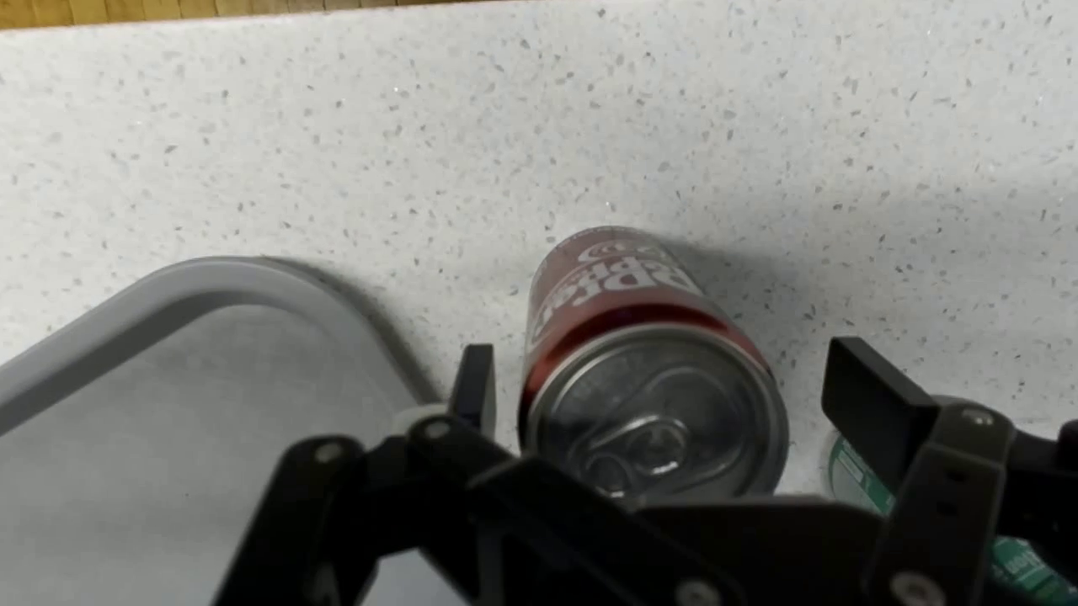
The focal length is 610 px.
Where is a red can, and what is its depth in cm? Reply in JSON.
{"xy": [653, 413], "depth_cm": 12.9}
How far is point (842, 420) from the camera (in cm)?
15.0
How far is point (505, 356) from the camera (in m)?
0.23
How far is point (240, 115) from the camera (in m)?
0.21
